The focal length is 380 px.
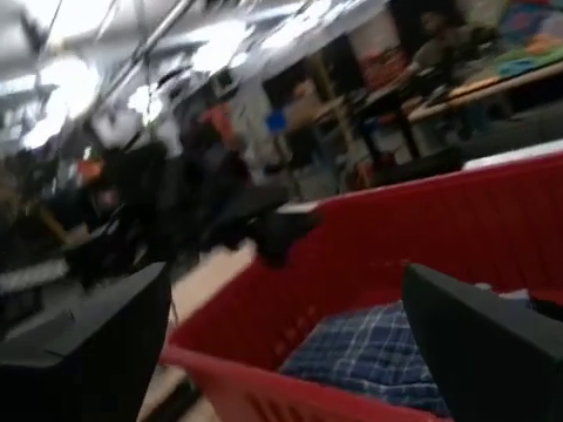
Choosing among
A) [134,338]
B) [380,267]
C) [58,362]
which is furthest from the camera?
[380,267]

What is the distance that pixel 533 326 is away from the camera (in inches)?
2.86

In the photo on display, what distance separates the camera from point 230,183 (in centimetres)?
35.9

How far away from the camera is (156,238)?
0.421 m

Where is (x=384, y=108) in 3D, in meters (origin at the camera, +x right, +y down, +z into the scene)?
(0.778, -0.783, 3.007)

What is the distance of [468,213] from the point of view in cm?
58.9

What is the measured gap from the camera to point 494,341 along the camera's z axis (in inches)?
2.98

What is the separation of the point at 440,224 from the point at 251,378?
410 millimetres

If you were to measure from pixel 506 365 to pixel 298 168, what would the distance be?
3.996 metres

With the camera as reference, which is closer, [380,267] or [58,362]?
[58,362]

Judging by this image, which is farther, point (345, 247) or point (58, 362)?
point (345, 247)

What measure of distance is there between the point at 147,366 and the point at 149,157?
0.351 m

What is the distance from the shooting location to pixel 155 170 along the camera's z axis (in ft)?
1.346

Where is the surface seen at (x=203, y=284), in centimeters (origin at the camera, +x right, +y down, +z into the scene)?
(-25.2, 23.6, 122.8)

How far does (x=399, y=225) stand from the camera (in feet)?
2.198

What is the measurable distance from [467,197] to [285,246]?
0.322 metres

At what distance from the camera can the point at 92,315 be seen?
71 mm

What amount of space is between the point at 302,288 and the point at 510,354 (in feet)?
2.039

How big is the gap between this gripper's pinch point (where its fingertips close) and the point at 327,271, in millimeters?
638

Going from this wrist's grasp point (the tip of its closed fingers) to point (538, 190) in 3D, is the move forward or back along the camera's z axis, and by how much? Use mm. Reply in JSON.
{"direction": "forward", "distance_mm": 410}

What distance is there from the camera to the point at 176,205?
360 millimetres

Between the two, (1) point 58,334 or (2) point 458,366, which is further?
(2) point 458,366

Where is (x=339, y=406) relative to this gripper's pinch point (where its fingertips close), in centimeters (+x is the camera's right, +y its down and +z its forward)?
(3.9, 12.2, 17.1)

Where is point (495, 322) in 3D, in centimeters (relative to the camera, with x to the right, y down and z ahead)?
(4.0, 2.1, 7.5)

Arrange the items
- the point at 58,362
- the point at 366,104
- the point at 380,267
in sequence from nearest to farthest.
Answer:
the point at 58,362 → the point at 380,267 → the point at 366,104

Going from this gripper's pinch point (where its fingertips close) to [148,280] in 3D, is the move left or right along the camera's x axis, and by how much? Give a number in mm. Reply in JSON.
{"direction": "left", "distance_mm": 35}

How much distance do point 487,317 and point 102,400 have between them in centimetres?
7.5
